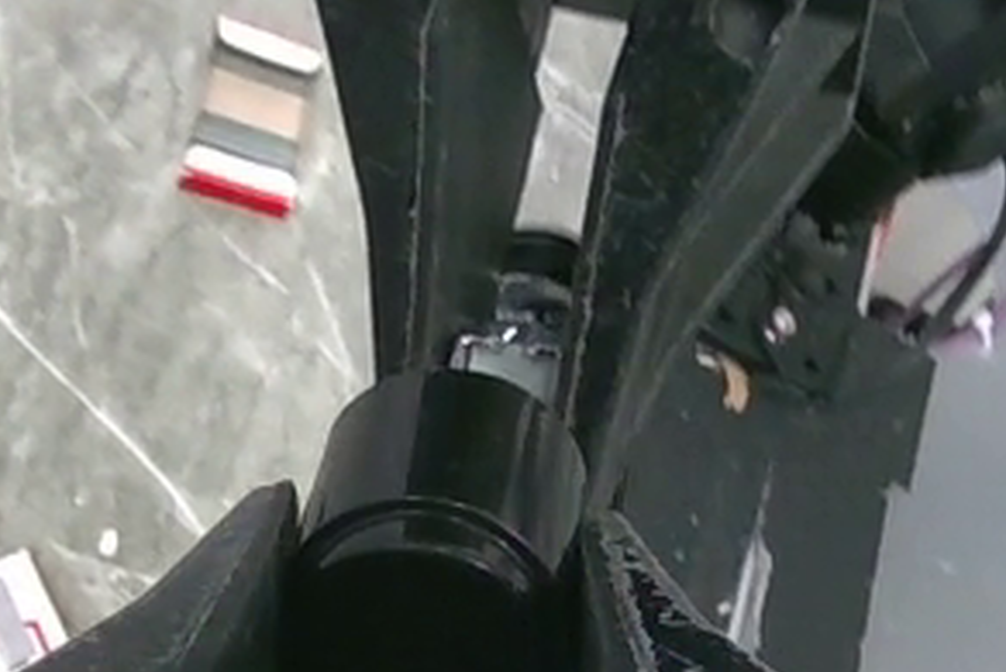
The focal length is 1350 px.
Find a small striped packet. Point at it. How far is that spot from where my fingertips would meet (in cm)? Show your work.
Where the fingertips would meet: at (444, 531), depth ≈ 14.9 cm
Small striped packet: at (246, 146), depth ≈ 46.9 cm
Ahead = object depth − fingertip depth = 46.9 − 14.9 = 32.0 cm
Right of the fingertips ≈ -8.2 cm
Down from the fingertips ≈ -9.5 cm
Straight-line distance = √(ahead² + right² + down²) = √(32.0² + (-8.2)² + (-9.5)²) = 34.4 cm
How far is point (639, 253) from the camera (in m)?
0.15
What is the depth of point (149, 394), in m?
0.42
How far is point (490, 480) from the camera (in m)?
0.12
